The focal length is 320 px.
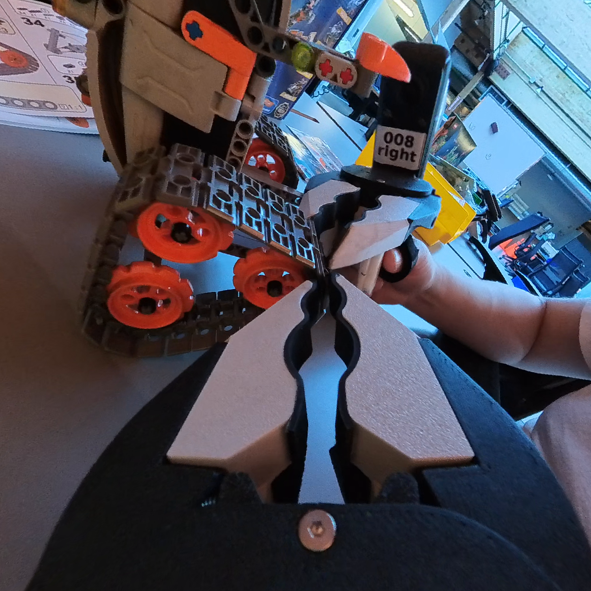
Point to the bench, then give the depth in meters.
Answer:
(9, 258), 0.162 meters

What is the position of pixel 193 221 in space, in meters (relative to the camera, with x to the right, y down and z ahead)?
(-0.036, -0.026, 0.120)

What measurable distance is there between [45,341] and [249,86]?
13.4cm

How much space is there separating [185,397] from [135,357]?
0.296 ft

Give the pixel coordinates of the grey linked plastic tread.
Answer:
(235,209)

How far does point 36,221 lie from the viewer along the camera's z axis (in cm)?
18.3

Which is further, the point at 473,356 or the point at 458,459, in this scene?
the point at 473,356

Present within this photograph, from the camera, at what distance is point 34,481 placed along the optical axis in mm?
116

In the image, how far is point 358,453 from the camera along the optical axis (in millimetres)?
69

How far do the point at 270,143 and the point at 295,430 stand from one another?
19.9 cm

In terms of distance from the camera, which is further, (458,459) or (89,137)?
(89,137)

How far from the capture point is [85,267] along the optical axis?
18.1 centimetres

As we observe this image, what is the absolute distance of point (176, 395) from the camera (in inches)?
3.17

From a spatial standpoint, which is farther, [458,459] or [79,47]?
[79,47]

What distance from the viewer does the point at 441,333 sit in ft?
1.312

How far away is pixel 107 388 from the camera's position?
14.8 cm

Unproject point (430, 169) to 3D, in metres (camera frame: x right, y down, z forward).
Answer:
(0.363, -0.331, 0.822)

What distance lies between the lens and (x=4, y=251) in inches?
6.41

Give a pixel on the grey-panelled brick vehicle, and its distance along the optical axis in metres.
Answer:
(169, 70), 0.116 metres

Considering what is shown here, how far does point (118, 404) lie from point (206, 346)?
0.143ft
